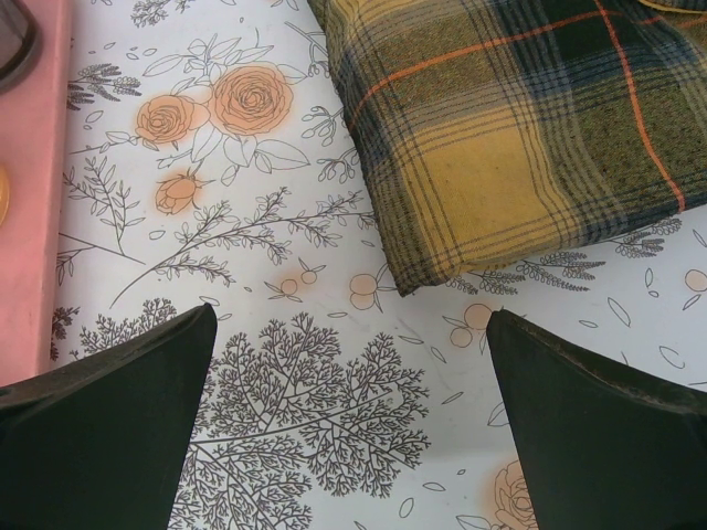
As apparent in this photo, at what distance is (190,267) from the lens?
0.598 ft

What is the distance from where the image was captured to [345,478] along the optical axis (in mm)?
159

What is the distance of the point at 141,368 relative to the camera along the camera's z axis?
10.0 centimetres

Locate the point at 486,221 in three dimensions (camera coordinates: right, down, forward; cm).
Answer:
(4.4, -1.4, 14.7)

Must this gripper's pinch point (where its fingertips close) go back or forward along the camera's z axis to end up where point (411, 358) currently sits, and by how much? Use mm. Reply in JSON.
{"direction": "forward", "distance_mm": 20}

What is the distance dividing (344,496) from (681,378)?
135mm

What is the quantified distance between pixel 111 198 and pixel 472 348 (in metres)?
0.168

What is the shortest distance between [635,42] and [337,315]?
0.511 feet

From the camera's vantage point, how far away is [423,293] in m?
0.176

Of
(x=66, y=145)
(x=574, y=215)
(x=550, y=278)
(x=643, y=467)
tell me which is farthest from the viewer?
(x=66, y=145)

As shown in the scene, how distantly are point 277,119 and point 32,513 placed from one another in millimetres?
169

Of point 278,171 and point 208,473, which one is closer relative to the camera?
point 208,473

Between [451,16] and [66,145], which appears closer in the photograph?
[451,16]

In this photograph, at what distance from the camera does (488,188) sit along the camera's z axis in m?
0.150

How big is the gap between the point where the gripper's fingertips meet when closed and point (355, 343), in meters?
0.026

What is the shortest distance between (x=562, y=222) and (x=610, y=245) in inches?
1.73

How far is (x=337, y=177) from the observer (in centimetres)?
19.1

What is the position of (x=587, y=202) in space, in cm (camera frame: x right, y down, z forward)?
(8.3, -2.2, 15.4)

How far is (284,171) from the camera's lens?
19.3 centimetres

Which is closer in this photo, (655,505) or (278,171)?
(655,505)

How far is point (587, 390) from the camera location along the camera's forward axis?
87 millimetres

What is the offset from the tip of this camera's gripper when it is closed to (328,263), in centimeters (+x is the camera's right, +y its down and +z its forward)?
(-0.9, -1.9, 3.1)

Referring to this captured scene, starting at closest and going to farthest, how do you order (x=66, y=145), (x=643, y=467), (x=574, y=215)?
(x=643, y=467)
(x=574, y=215)
(x=66, y=145)

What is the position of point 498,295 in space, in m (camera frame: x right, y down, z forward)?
(0.058, 0.013, 0.175)

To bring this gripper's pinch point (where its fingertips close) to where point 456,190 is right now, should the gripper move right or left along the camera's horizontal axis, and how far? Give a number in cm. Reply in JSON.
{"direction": "right", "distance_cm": 3.6}

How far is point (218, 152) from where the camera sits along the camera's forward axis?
196mm

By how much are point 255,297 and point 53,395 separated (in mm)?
104
